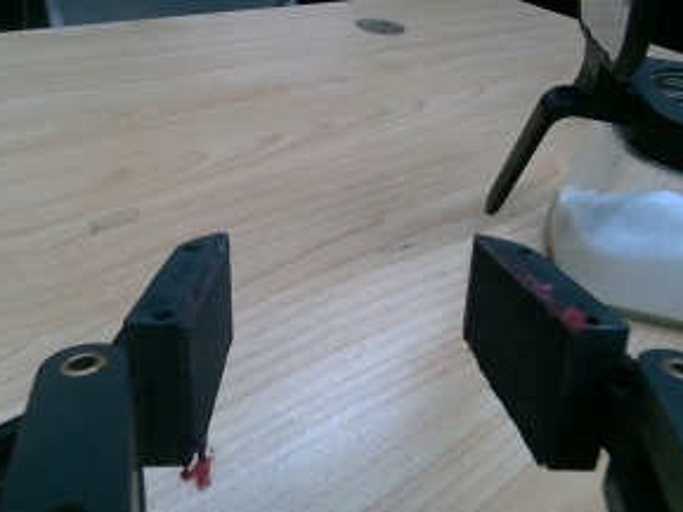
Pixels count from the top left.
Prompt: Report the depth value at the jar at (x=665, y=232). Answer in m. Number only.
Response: 0.19

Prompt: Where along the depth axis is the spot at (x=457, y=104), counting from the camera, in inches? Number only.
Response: 14

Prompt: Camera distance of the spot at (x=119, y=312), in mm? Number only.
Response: 182

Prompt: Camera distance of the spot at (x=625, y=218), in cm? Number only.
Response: 20

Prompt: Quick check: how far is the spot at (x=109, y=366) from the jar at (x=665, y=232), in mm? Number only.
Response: 198

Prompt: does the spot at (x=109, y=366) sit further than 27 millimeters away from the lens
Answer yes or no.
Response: yes

